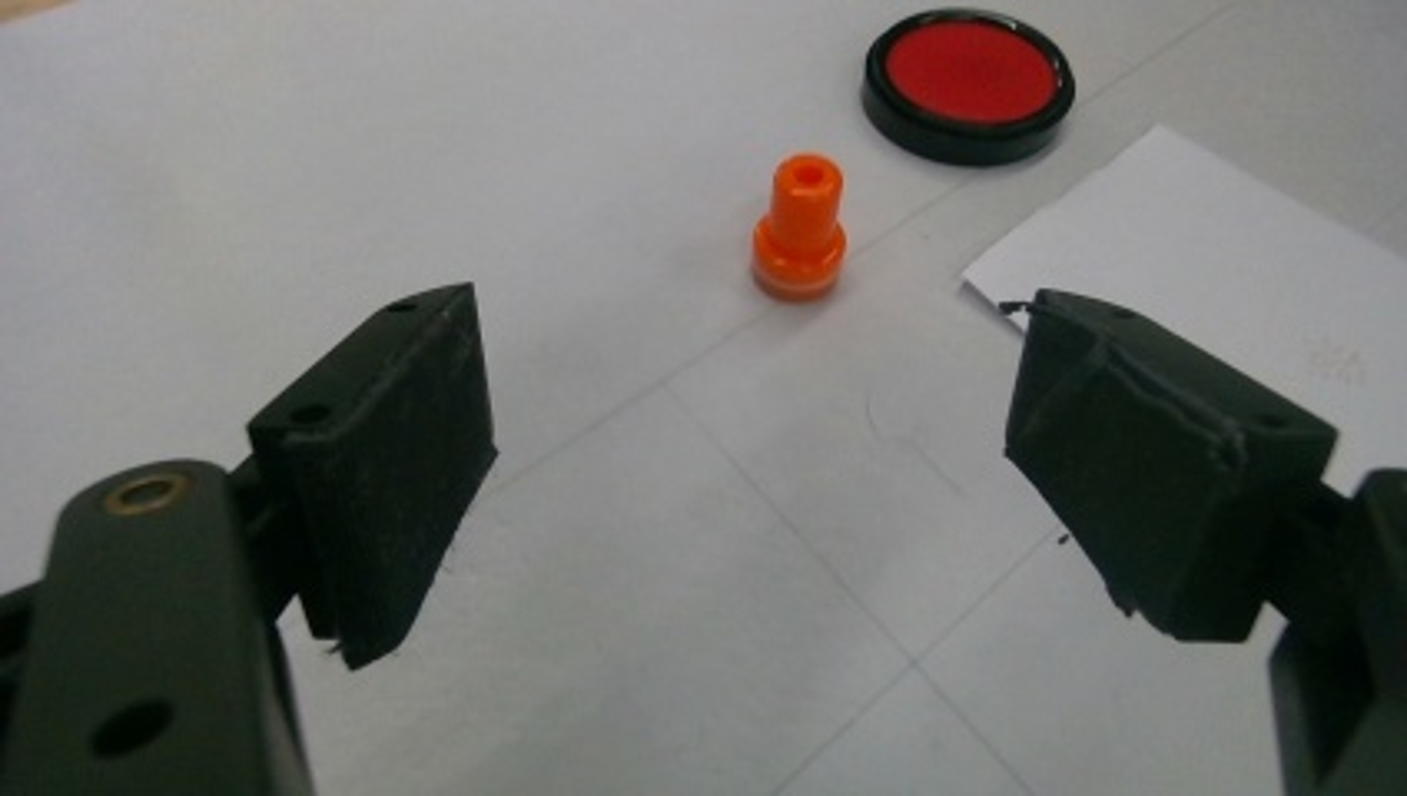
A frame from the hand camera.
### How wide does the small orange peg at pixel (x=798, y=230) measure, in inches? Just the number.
0.9

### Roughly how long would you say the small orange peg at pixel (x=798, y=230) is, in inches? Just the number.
1.5

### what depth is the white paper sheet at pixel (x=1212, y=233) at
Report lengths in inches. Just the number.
8.4

